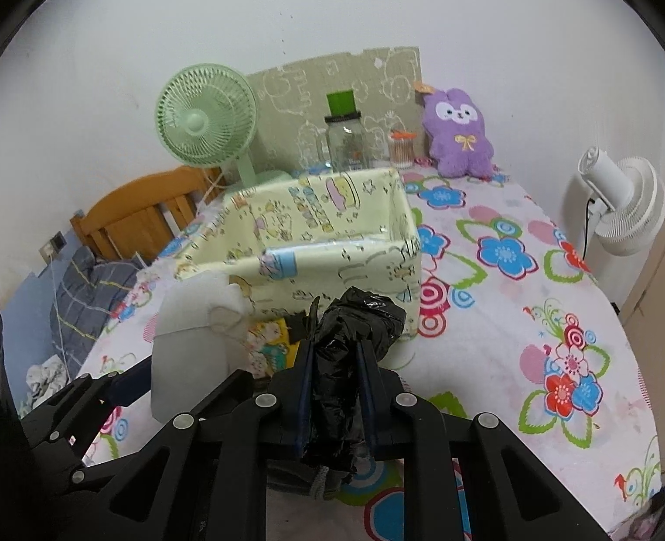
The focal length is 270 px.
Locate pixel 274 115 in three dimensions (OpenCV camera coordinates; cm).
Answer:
(-14.3, -38.8, 57.9)

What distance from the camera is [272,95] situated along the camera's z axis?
1.792ft

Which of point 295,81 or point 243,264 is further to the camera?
point 295,81

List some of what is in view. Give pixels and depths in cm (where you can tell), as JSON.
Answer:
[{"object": "yellow packet", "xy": [267, 344], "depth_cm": 19.0}, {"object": "floral sheet", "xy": [511, 287], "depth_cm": 23.8}, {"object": "crumpled black plastic bag", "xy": [354, 331], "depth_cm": 12.2}, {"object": "purple plush", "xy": [458, 135], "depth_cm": 43.4}, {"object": "white fan", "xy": [620, 200]}]

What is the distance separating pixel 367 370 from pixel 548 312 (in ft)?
0.758

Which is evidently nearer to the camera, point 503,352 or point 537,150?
point 503,352

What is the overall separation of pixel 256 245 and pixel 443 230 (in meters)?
0.248

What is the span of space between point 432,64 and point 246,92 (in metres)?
0.410

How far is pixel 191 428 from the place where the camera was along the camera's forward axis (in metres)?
0.059

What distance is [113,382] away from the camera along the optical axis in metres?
0.104

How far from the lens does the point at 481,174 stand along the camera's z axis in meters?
0.450

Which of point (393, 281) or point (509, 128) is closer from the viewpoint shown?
point (393, 281)

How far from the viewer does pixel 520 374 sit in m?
0.167

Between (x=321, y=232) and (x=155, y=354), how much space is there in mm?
239

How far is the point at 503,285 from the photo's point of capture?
9.58 inches

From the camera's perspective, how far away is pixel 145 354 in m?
0.265

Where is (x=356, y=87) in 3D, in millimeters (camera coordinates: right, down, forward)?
(53, -423, 515)

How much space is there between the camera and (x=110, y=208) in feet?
2.533
